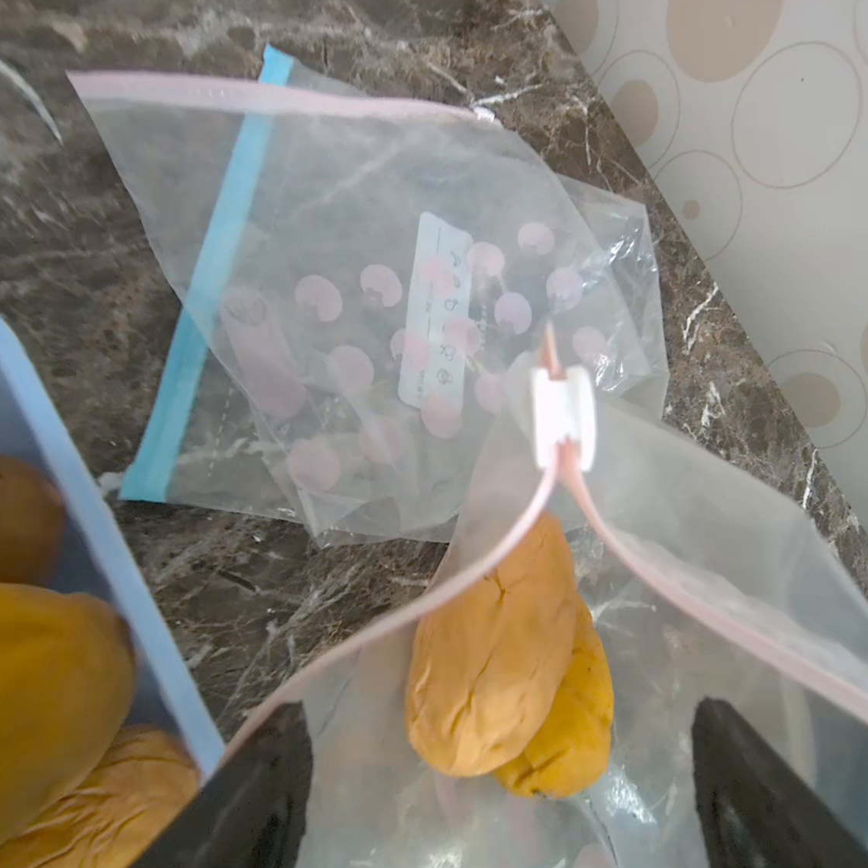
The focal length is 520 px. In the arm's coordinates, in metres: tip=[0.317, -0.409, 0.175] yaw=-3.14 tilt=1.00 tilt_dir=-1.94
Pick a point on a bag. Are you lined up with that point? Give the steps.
Bag: at (371, 291)
Spot straight below the gripper: (318, 709)
Gap right in the image ≈ -0.002 m
Gap up in the image ≈ 0.200 m
Image right, in the arm's axes = (cos(yaw), sin(yaw)) = (cos(-3.14), sin(-3.14)) = (-1.000, -0.002)
Image up, in the arm's axes = (-sin(yaw), cos(yaw)) = (0.002, -1.000)
Move = gap right * image right + gap up * image up = -0.002 * (-1.000, -0.002) + 0.200 * (0.002, -1.000) = (0.002, -0.200) m
New position = tip + move = (0.317, -0.409) + (0.002, -0.200) = (0.319, -0.609) m
Length of the move = sqrt(0.002^2 + (-0.200)^2) = 0.200 m
Lined up (within 0.02 m)? 0.200 >= 0.02, so no
